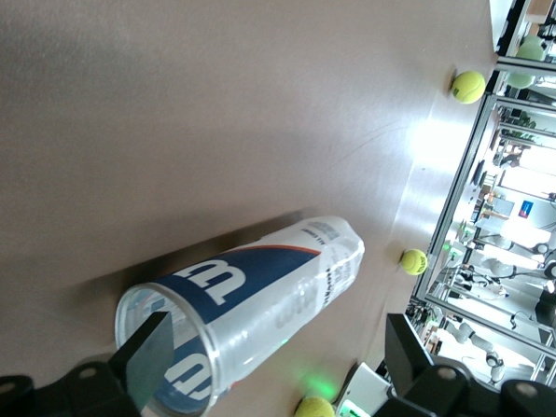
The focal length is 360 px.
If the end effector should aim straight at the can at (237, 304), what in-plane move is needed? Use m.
left 0.025, up 0.000

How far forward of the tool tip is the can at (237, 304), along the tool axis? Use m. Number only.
0.034

